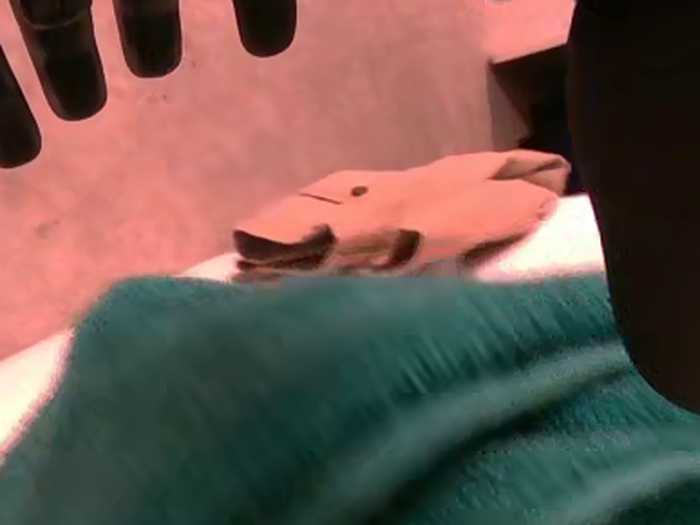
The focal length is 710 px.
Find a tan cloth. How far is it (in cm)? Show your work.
Location: (351, 223)
Opposite edges: (236, 240), (557, 196)
Size in the image = √((557 - 236)² + (240 - 196)²) = 324 px
Physical size ≈ 27.1 cm
Distance from the camera = focal length × physical size / size in the image = 710 × 27.1 / 324 = 59.4 cm
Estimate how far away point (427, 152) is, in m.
1.390
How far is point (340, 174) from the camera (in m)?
0.715
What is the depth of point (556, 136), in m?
1.752
